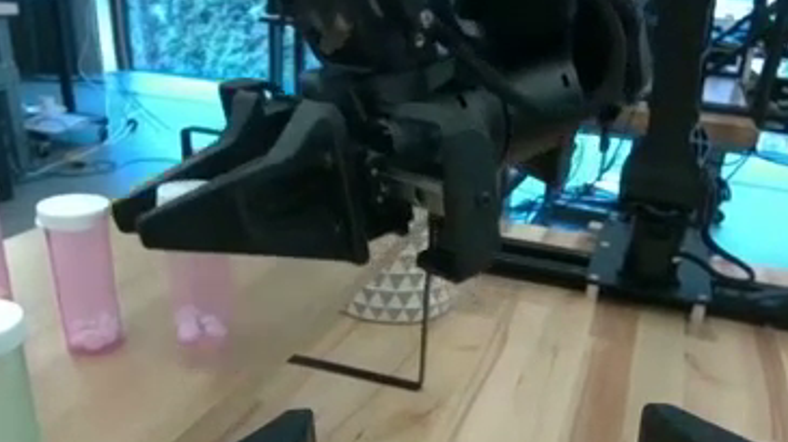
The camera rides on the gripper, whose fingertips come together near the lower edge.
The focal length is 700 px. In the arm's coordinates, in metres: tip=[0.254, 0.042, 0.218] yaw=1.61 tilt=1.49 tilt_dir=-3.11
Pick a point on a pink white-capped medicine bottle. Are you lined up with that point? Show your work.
Pink white-capped medicine bottle: pixel (201, 270)
Going straight down, the gripper lands: below the image
Error right in the image ≈ -0.096 m
Error up in the image ≈ 0.184 m
Image right, in the arm's axes = (cos(yaw), sin(yaw)) = (cos(1.61), sin(1.61)) = (-0.039, 0.999)
Image up, in the arm's axes = (-sin(yaw), cos(yaw)) = (-0.999, -0.039)
Move = error right · image right + error up · image up = -0.096 · (-0.039, 0.999) + 0.184 · (-0.999, -0.039) = (-0.180, -0.103) m
New position = tip + move = (0.254, 0.042) + (-0.180, -0.103) = (0.074, -0.061) m
Length of the move = √((-0.180)² + (-0.103)²) = 0.207 m
Lined up (within 0.02 m)? 0.207 ≥ 0.02, so no
